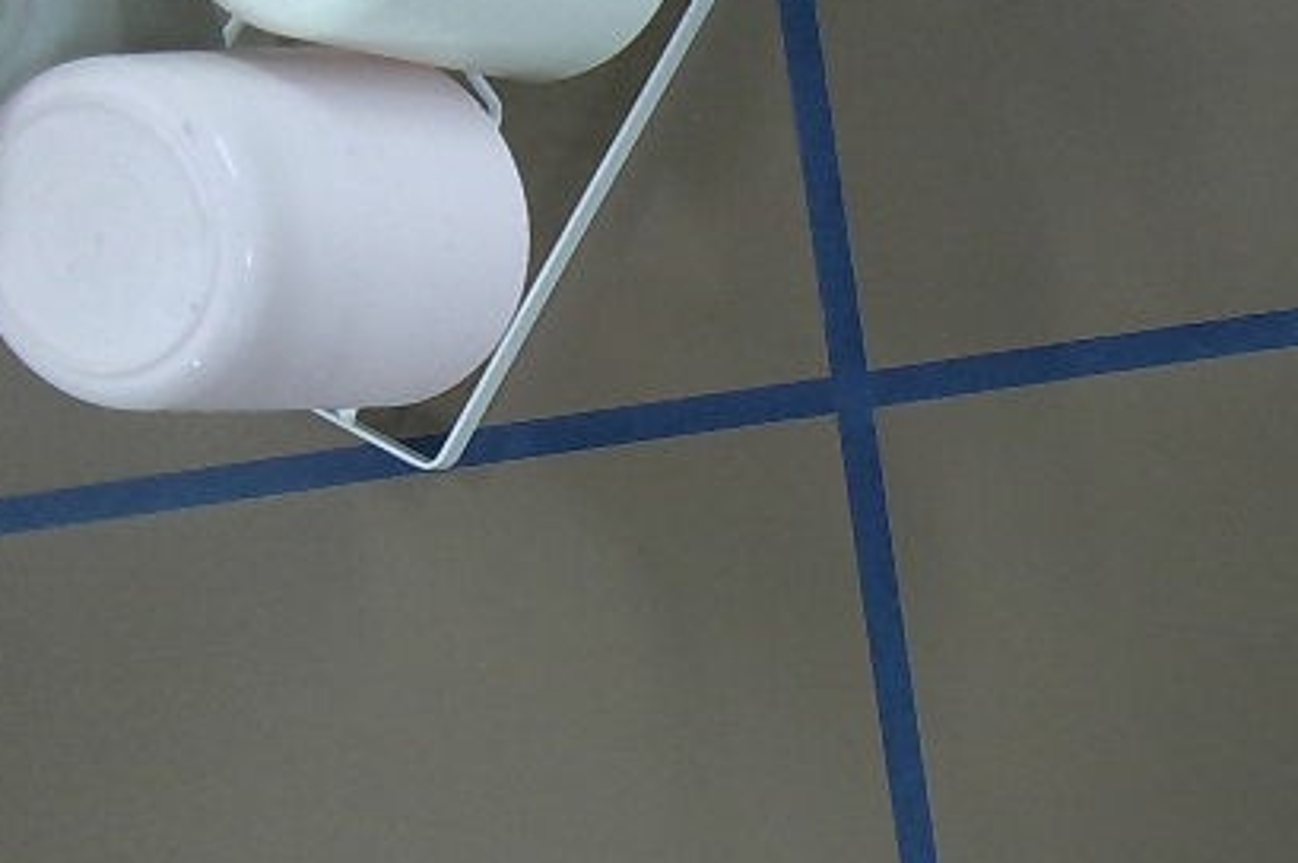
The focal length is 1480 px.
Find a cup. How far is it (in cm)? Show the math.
Position in the image: (201, 230)
Edges: (245, 52), (245, 407)
Size in pixels = 407 - 52 = 355 px
Real size: about 6.1 cm
Distance from the camera = focal length * real size / size in pixels = 1480 * 6.1 / 355 = 25.4 cm
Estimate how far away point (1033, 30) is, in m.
0.394
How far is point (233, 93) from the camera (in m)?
0.243
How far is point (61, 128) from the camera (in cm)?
23.7
